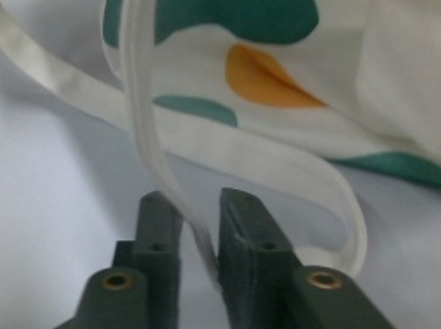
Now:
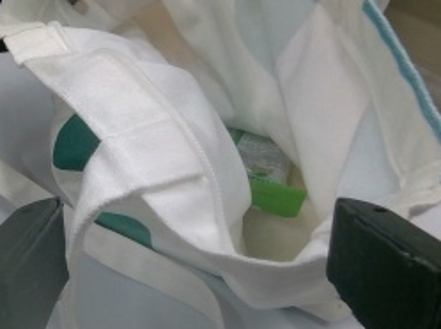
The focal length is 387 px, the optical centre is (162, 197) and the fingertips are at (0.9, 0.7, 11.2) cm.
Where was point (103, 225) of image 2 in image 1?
[174, 108]
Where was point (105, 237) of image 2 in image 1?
[177, 124]
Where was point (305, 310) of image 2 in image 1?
out of view
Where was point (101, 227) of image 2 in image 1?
[173, 111]
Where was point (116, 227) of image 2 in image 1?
[190, 107]
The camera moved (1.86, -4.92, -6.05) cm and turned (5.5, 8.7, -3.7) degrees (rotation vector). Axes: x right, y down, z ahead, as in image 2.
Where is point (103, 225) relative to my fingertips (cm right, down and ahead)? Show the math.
In image 1: (174, 108)
Lens distortion: small
Corrected for the turn = (174, 108) rotated by (-5.5, -8.7, 3.7) degrees = (120, 145)
Shift in y = 145 - 225 = -80 px
Pixels from centre = 145 - 197 = -52 px
Depth = (focal length · move down - pixels from centre · move ahead) / shift = (387 · (-4.92) - (-52) · (-6.05)) / (-80) = (-1904.04 - 314.6) / (-80) = -2218.64 / (-80) = 27.7 cm
Right of the camera = (x - centre x) · depth / focal length = (103 - 162) · 27.7 / 387 = -4.2 cm
Down from the camera = (y - centre y) · depth / focal length = (225 - 197) · 27.7 / 387 = 2.0 cm
From the fingertips = (right, down, depth) - fingertips = (-4.2, 2.0, 27.7) - (0.9, 0.7, 11.2) = (-5.1, 1.3, 16.5) cm
Between the fingers? no
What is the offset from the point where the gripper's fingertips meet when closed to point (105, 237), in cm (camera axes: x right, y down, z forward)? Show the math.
In image 1: (177, 124)
Lens distortion: small
Corrected for the turn = (177, 124) rotated by (-5.5, -8.7, 3.7) degrees = (122, 161)
Shift in y = 161 - 237 = -76 px
Pixels from centre = 161 - 197 = -36 px
Depth = (focal length · move down - pixels from centre · move ahead) / shift = (387 · (-4.92) - (-36) · (-6.05)) / (-76) = (-1904.04 - 217.8) / (-76) = -2121.84 / (-76) = 27.9 cm
Right of the camera = (x - centre x) · depth / focal length = (105 - 162) · 27.9 / 387 = -4.1 cm
Down from the camera = (y - centre y) · depth / focal length = (237 - 197) · 27.9 / 387 = 2.9 cm
From the fingertips = (right, down, depth) - fingertips = (-4.1, 2.9, 27.9) - (0.9, 0.7, 11.2) = (-5.0, 2.2, 16.7) cm
Between the fingers? no
